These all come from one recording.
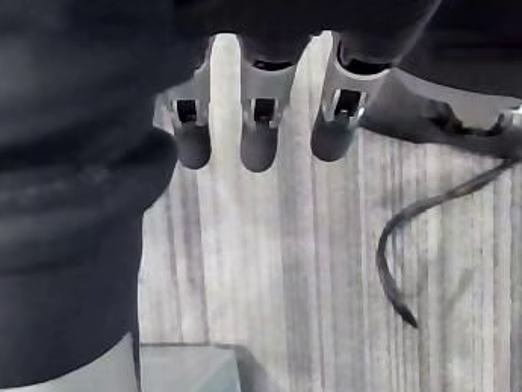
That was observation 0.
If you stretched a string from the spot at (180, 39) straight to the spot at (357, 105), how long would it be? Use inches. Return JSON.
{"result_in": 3.7}
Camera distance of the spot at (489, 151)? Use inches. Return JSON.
{"result_in": 17.6}
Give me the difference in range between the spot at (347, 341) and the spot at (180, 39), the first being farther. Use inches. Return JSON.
{"result_in": 16.6}
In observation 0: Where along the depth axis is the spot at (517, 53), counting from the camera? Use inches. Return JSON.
{"result_in": 7.8}
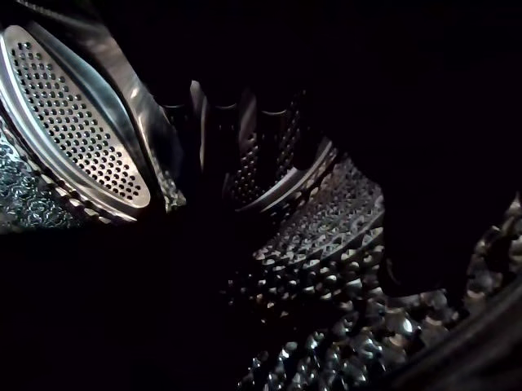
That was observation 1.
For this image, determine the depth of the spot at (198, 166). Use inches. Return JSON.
{"result_in": 3.4}
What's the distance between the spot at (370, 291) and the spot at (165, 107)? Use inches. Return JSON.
{"result_in": 4.2}
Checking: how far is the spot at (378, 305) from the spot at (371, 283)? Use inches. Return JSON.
{"result_in": 0.2}
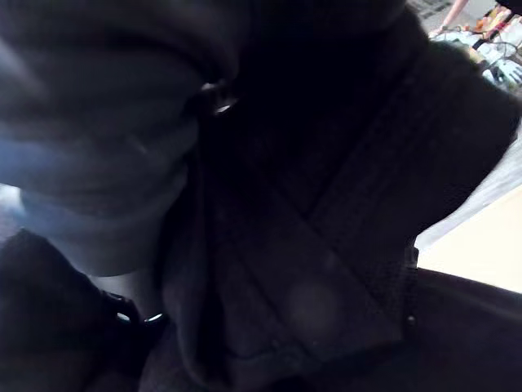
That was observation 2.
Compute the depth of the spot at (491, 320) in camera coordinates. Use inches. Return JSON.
{"result_in": 3.6}
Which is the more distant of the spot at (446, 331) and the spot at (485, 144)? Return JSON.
{"result": "spot at (446, 331)"}
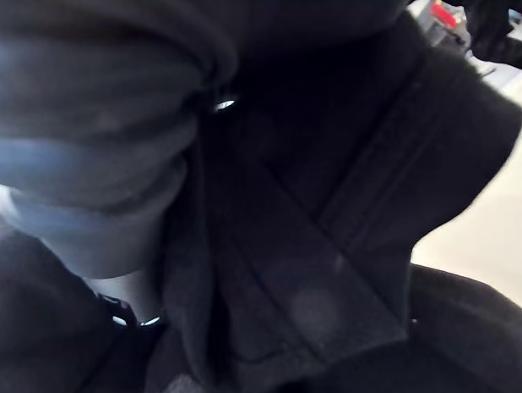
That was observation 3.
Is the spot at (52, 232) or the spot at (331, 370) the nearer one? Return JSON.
{"result": "spot at (52, 232)"}
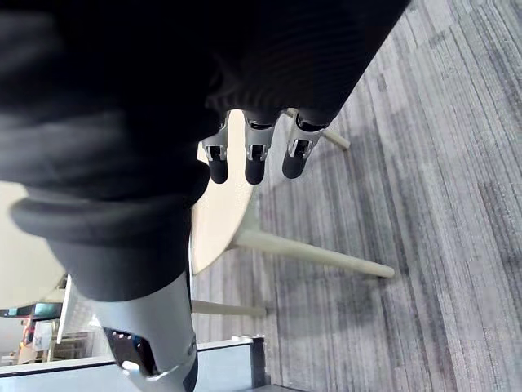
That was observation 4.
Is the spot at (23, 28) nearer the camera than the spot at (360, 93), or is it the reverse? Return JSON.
{"result": "spot at (23, 28)"}
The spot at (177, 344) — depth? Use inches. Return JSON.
{"result_in": 3.0}
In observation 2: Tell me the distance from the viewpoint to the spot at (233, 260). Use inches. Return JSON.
{"result_in": 2.5}
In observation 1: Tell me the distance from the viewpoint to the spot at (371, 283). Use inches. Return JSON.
{"result_in": 2.3}
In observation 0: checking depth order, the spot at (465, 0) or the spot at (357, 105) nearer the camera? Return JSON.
{"result": "spot at (357, 105)"}
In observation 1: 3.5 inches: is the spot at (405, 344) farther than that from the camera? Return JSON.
{"result": false}
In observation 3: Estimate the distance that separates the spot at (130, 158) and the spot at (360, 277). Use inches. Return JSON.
{"result_in": 2.1}
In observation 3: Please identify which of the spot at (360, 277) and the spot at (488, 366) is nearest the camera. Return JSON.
{"result": "spot at (360, 277)"}
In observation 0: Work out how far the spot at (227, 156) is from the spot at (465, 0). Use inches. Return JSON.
{"result_in": 13.3}
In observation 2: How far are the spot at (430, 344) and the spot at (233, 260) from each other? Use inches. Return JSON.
{"result_in": 3.3}
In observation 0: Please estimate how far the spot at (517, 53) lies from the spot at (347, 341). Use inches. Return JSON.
{"result_in": 14.2}
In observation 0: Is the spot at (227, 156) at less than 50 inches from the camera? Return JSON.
{"result": true}
